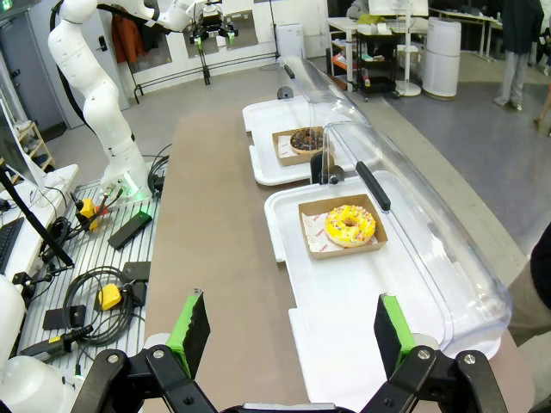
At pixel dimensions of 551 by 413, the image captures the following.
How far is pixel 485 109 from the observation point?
2672mm

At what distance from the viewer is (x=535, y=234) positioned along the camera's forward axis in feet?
4.920

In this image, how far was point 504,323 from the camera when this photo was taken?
283 millimetres

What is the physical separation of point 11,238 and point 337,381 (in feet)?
3.779

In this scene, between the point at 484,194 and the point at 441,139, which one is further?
the point at 441,139

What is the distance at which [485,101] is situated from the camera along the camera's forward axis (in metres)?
2.817

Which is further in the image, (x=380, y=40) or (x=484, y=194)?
(x=380, y=40)

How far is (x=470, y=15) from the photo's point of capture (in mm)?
3472

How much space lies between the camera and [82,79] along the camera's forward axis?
2.397 feet

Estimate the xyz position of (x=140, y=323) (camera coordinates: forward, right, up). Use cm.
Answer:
(66.1, -32.1, -26.1)

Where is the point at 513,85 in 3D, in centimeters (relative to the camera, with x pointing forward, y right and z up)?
(259.1, 270.3, 146.0)

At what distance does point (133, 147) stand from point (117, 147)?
2.47 inches

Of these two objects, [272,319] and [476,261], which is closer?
[476,261]

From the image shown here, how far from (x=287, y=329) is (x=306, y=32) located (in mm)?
4333

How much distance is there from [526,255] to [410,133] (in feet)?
4.614

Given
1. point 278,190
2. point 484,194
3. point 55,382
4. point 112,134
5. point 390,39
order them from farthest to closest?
point 390,39 > point 484,194 > point 112,134 > point 278,190 > point 55,382

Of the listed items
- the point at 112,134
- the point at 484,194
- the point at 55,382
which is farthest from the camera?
the point at 484,194

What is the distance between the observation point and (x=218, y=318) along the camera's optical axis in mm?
496

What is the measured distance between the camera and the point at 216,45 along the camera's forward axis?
12.405 feet

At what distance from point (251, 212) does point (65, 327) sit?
580 mm

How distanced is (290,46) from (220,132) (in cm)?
349.6

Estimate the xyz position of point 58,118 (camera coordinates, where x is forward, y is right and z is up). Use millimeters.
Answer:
(3618, -3180, 1394)

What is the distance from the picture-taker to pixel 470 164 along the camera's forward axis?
2058 mm
